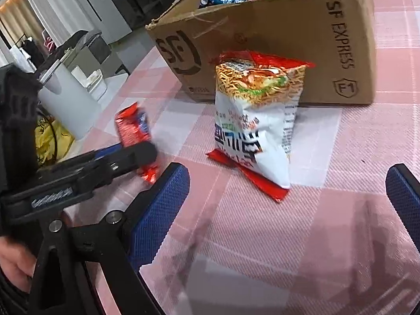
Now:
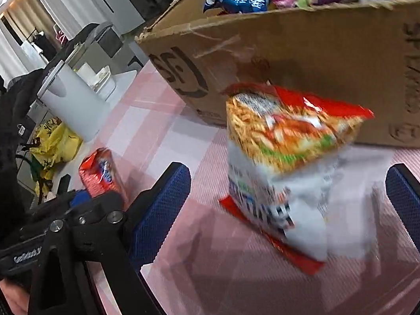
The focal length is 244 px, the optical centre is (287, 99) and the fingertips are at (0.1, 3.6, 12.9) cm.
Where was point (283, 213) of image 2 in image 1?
[253, 138]
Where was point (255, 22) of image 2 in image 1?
[238, 8]
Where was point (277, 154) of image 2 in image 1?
[249, 90]
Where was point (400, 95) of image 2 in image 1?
[335, 54]
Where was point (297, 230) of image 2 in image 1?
[265, 155]
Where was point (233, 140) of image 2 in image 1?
[220, 90]
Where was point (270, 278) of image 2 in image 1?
[246, 212]
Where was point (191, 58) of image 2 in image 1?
[191, 38]
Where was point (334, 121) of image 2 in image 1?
[287, 69]
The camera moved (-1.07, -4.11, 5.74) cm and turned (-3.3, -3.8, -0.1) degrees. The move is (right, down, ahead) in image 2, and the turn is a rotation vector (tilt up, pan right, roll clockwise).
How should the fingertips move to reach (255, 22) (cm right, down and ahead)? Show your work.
Same point in image 1: (238, 8)
Lens distortion: too large to triangulate
Estimated depth ≈ 11.1 cm
Right of the camera ≈ -1.5 cm
Down from the camera ≈ -3.7 cm
From the fingertips = (right, down, depth) - fingertips = (-1.5, -3.7, 11.1) - (0.1, 3.6, 12.9) = (-1.6, -7.3, -1.8) cm
Would the fingertips close on that exact spot? no
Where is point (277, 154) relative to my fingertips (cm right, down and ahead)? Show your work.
Same point in image 1: (249, 90)
Lens distortion: small
Without the rotation = (249, 90) rotated by (3.3, 3.8, 0.1) degrees = (265, 76)
Shift in y = 76 - 154 = -78 px
Pixels from centre = 76 - 99 = -23 px
Depth = (focal length · move down - pixels from centre · move ahead) / shift = (244 · (-4.11) - (-23) · 5.74) / (-78) = (-1002.84 - (-132.02)) / (-78) = -870.82 / (-78) = 11.2 cm
Right of the camera = (x - centre x) · depth / focal length = (277 - 287) · 11.2 / 244 = -0.5 cm
Down from the camera = (y - centre y) · depth / focal length = (154 - 99) · 11.2 / 244 = 2.5 cm
From the fingertips = (right, down, depth) - fingertips = (-0.5, 2.5, 11.2) - (0.1, 3.6, 12.9) = (-0.6, -1.1, -1.7) cm
Would the fingertips close on that exact spot? maybe
